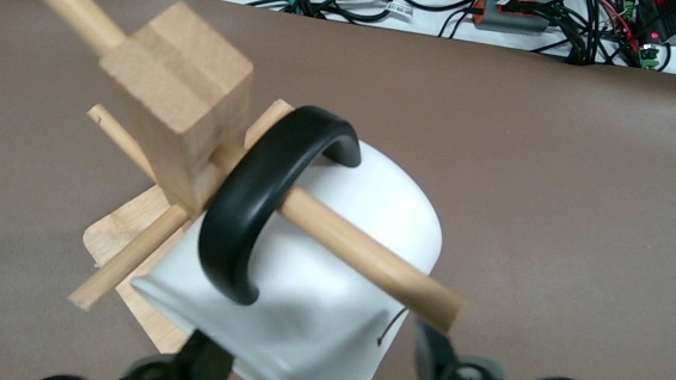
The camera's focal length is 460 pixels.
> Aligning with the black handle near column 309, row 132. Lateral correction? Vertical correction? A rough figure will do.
Go 0 inches left and 3 inches up.
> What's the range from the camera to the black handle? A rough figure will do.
5 inches or so.
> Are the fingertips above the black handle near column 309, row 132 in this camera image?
No.
